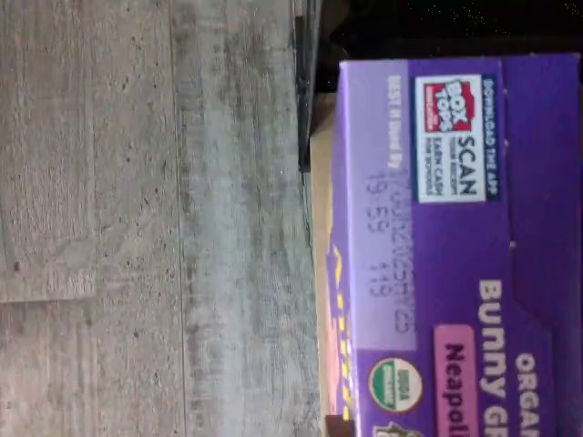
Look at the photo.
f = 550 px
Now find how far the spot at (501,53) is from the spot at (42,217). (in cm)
30.3 cm

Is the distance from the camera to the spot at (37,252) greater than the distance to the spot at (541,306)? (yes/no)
Yes

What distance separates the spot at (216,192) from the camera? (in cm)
38.1 cm

